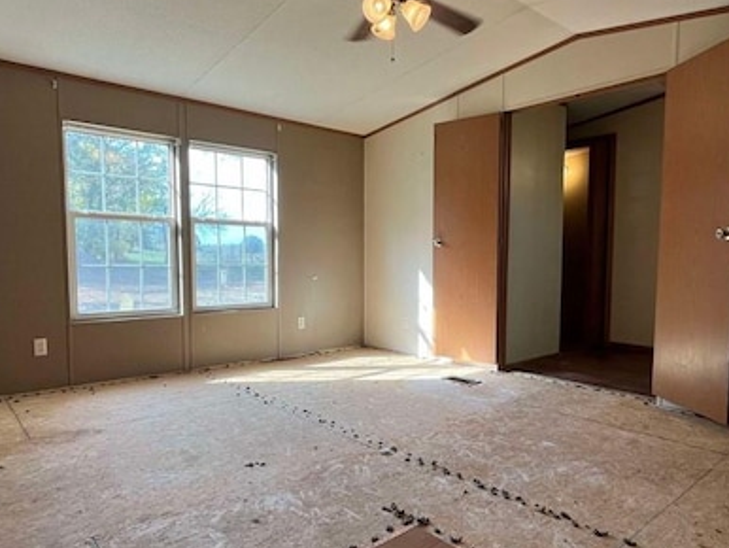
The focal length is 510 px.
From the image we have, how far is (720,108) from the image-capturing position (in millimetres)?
2878

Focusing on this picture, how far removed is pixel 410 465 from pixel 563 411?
53.0 inches

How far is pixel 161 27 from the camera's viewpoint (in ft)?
10.8

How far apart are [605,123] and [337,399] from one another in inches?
169

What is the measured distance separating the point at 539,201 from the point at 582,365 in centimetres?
157

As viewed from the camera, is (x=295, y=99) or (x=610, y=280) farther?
(x=610, y=280)

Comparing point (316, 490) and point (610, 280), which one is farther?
point (610, 280)

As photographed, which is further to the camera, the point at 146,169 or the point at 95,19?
the point at 146,169

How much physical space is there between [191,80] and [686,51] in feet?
11.5

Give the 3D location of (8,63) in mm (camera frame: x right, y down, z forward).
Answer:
(-2442, -1437, 3762)

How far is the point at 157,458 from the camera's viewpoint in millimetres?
2556

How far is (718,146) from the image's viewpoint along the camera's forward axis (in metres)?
2.89

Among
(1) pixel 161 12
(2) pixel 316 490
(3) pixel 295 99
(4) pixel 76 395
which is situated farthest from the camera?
(3) pixel 295 99

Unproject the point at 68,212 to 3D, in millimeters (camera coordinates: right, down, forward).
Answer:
(-2214, -445, 4017)

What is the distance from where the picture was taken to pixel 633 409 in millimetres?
3207

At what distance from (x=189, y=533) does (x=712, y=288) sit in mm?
3026

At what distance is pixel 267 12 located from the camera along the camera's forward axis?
3176mm

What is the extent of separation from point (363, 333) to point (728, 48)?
13.4ft

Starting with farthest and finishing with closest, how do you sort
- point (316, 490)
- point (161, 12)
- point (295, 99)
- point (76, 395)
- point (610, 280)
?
point (610, 280) → point (295, 99) → point (76, 395) → point (161, 12) → point (316, 490)

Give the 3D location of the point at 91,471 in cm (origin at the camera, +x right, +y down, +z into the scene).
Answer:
(-127, 93, 241)

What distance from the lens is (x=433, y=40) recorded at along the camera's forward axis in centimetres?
364

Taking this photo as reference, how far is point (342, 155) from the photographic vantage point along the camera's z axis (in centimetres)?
554

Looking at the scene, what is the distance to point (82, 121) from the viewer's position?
4056 millimetres
